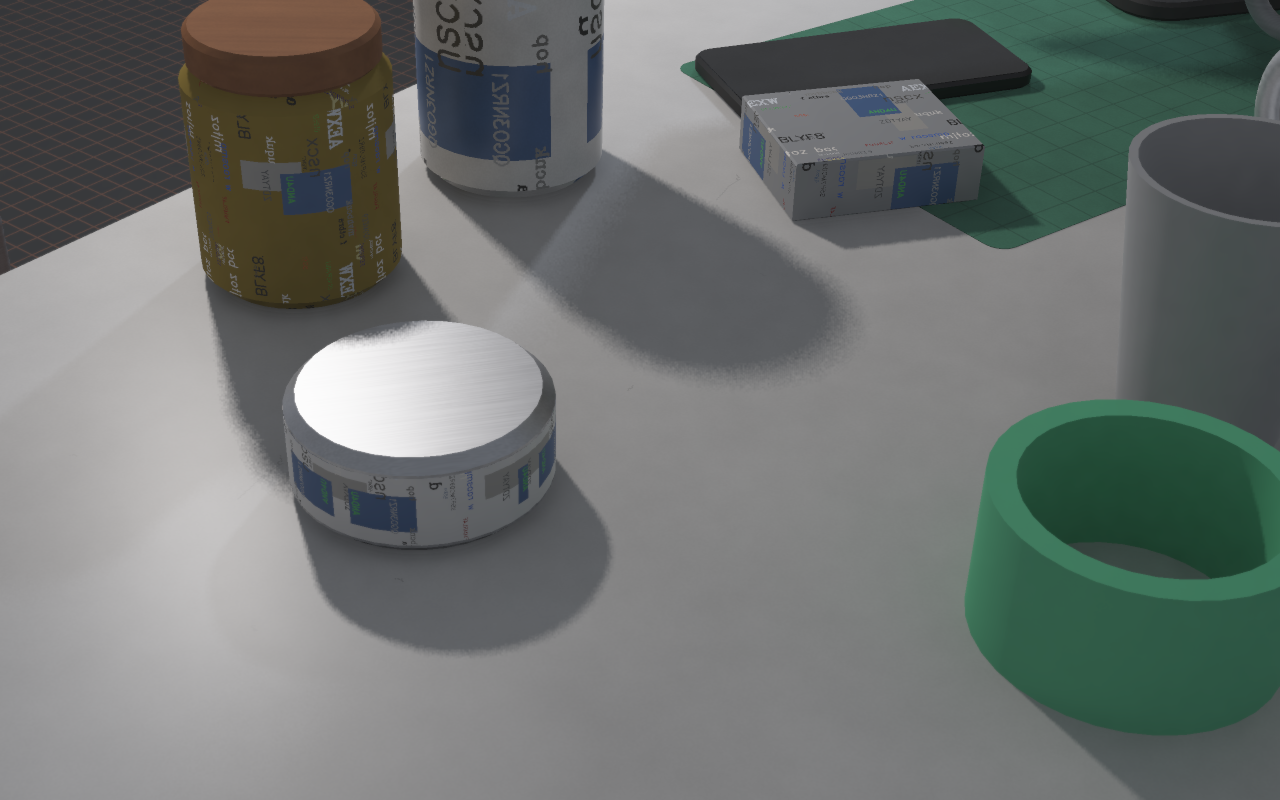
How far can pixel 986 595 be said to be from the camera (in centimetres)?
50.6

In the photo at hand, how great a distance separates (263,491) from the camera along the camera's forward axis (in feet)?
1.868

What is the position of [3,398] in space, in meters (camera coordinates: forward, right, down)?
(0.609, -0.216, -0.001)

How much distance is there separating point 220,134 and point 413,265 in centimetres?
10.0

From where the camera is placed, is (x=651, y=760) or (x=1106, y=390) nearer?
(x=651, y=760)

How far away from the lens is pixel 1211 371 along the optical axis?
1.873 ft

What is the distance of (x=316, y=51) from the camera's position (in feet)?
1.999

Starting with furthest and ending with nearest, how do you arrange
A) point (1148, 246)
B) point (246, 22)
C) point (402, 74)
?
point (402, 74)
point (246, 22)
point (1148, 246)

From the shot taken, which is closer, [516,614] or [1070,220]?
[516,614]

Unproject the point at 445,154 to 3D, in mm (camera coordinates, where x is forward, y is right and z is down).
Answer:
(732, -79, -100)

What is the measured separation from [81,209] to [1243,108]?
6.295 ft

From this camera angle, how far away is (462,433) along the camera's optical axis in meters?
0.538

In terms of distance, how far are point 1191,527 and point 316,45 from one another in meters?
0.329

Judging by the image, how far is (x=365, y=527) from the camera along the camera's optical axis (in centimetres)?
53.9

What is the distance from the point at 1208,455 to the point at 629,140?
0.336 m

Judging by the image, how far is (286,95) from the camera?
0.612 meters

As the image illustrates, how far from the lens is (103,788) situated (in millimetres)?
463
